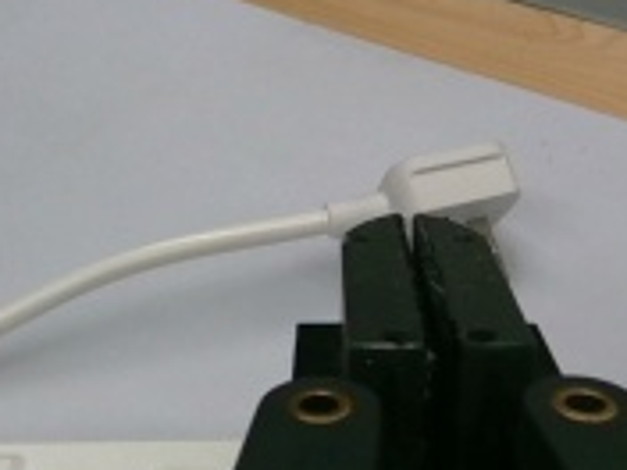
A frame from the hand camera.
Q: Now find how far the spot at [208, 172] is from the spot at [16, 26].
A. 29.3 cm
B. 17.0 cm
C. 9.8 cm
A: B
Q: Is the spot at [55, 1] nearer than 61 cm to the camera or not?
A. No
B. Yes
A: B
Q: Is the spot at [151, 275] nearer to the camera than the spot at [80, 169], or the other way round?
A. the spot at [80, 169]
B. the spot at [151, 275]
A: B
Q: distance from camera to the spot at [44, 16]?
A. 20.8 cm
B. 38.6 cm
C. 71.5 cm
A: B
Q: Along the optical axis, what's the offset from the spot at [318, 233] to the spot at [16, 26]?
A. 17.0 cm
B. 9.4 cm
A: A
Q: Estimate how far the spot at [151, 275] lies from the spot at [44, 16] in the physical scene.
A. 12.4 cm
B. 20.6 cm
A: B
Q: Roughly how far is the spot at [55, 1] from the spot at [80, 169] in the actual scene?
A. 5.4 cm
B. 25.5 cm
C. 15.2 cm
D. 9.0 cm
A: C
